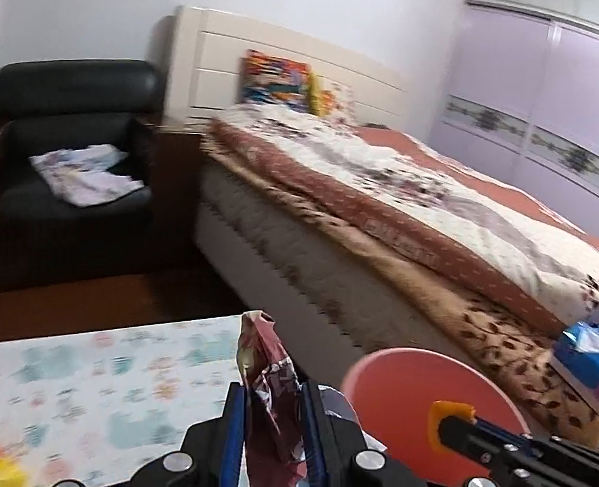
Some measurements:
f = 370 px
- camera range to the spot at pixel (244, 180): 3.5 feet
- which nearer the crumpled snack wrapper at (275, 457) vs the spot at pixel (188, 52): The crumpled snack wrapper at (275, 457)
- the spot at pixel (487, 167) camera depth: 8.7 feet
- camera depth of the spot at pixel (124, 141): 4.6 feet
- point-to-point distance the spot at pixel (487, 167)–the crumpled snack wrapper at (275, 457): 10.1 feet
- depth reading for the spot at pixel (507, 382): 1.6 feet
